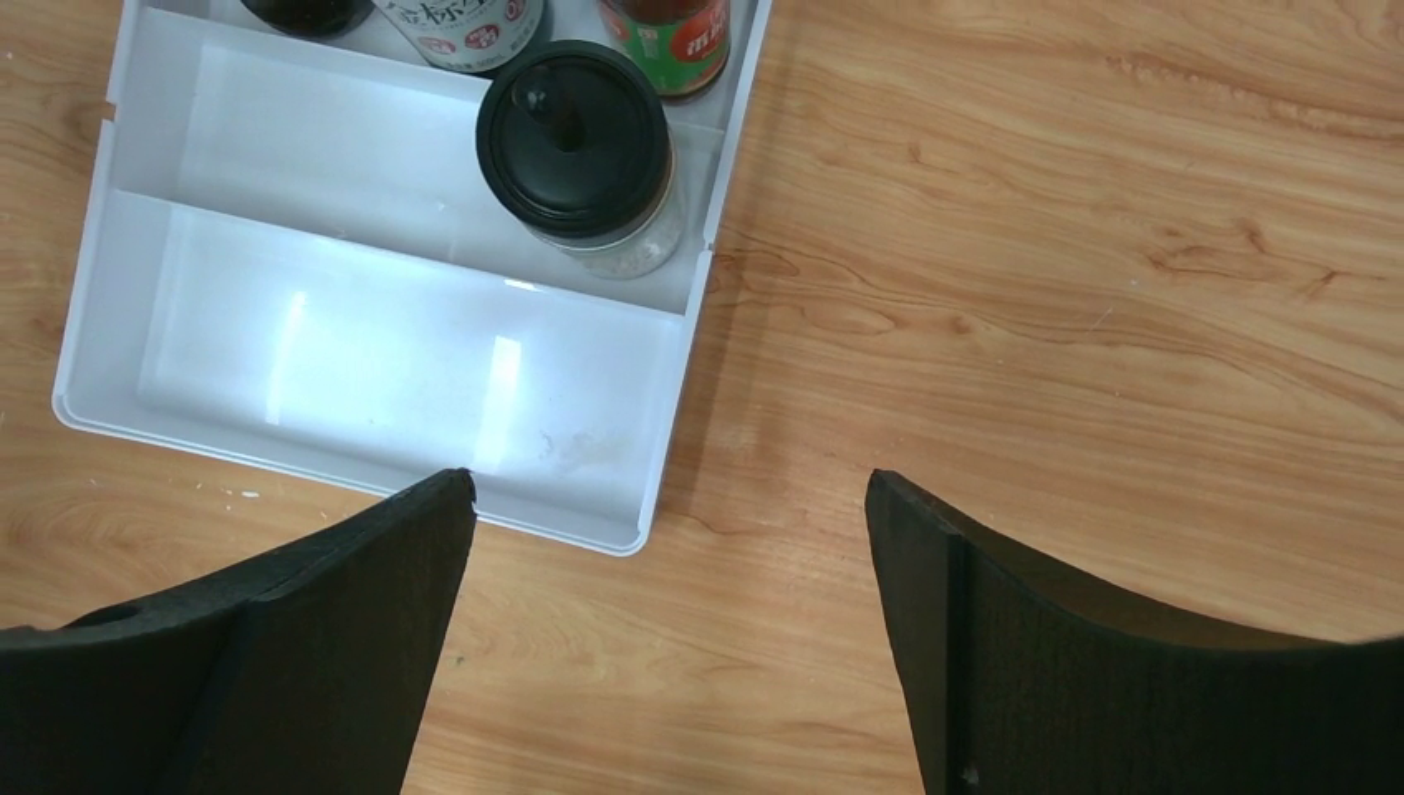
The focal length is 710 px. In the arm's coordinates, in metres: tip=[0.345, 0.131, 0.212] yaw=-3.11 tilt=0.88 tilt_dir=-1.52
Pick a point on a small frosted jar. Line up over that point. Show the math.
Small frosted jar: pixel (576, 158)
Where the gripper would land: (696, 440)
Gap right in the image ≈ -0.034 m
Gap up in the image ≈ 0.095 m
Image right, in the arm's axes = (cos(yaw), sin(yaw)) = (cos(-3.11), sin(-3.11)) = (-1.000, -0.032)
Image up, in the arm's axes = (-sin(yaw), cos(yaw)) = (0.032, -1.000)
Move = gap right × image right + gap up × image up = -0.034 × (-1.000, -0.032) + 0.095 × (0.032, -1.000) = (0.037, -0.094) m
New position = tip + move = (0.345, 0.131) + (0.037, -0.094) = (0.382, 0.037) m
Length of the move = √(0.037² + (-0.094)²) = 0.101 m
Already lined up (within 0.02 m)? 0.101 ≥ 0.02, so no
